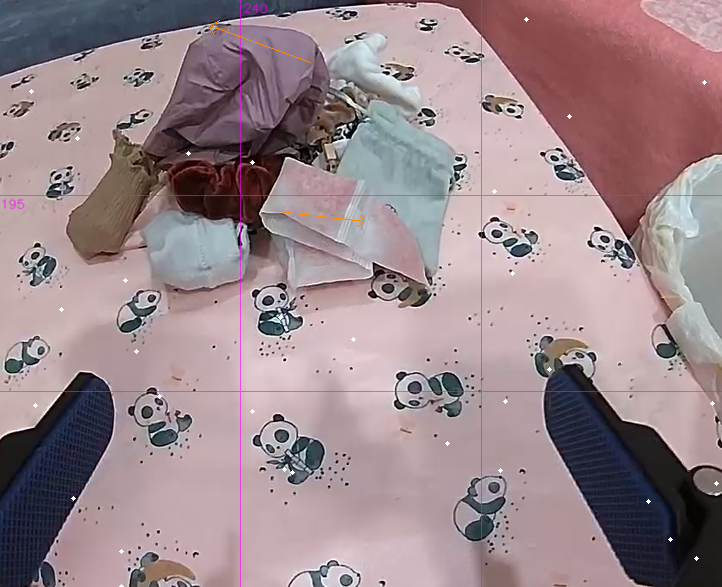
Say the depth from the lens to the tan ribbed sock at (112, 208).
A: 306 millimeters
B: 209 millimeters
A
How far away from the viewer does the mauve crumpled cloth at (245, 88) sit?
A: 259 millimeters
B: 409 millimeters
A
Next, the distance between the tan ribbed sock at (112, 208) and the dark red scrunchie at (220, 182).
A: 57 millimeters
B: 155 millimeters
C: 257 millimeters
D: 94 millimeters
D
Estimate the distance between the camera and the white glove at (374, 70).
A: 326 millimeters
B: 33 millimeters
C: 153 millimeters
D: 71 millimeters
A
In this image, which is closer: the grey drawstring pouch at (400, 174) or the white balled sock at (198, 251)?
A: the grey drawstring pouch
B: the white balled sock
B
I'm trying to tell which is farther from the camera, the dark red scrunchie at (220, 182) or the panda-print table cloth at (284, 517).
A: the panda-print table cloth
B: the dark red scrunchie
B
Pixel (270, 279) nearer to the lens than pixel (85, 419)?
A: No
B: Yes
A
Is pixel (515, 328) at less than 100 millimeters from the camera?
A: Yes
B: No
B
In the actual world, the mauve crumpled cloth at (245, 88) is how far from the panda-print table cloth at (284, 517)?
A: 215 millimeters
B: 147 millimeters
A
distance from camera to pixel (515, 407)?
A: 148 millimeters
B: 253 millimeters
B
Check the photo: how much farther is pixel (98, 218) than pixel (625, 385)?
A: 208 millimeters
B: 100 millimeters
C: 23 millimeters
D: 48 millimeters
D
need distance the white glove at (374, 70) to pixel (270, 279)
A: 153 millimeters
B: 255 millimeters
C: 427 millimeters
A
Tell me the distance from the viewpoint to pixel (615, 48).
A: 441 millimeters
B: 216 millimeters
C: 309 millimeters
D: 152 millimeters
A
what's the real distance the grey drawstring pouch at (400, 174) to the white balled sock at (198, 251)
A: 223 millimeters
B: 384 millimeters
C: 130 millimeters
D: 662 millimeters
C
